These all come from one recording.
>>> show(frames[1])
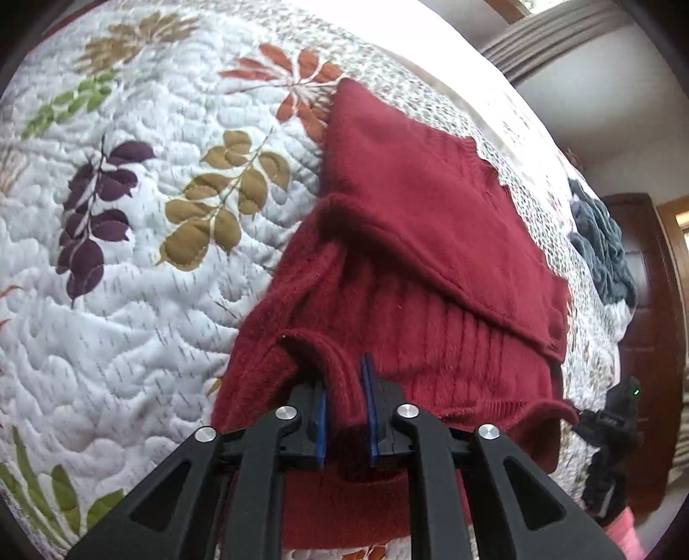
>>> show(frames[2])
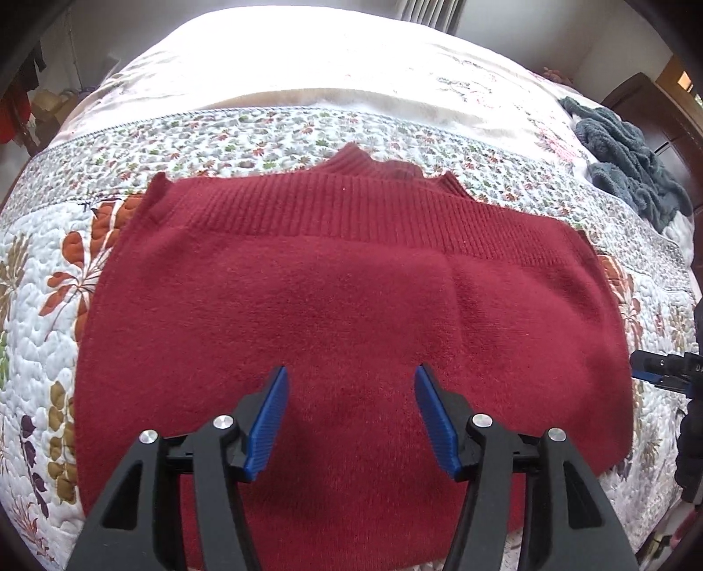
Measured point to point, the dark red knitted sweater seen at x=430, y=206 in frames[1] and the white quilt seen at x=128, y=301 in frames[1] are 21.3 cm apart.
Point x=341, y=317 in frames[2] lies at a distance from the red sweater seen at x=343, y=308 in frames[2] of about 0.6 cm.
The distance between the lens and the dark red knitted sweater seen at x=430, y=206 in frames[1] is 20.2 cm.
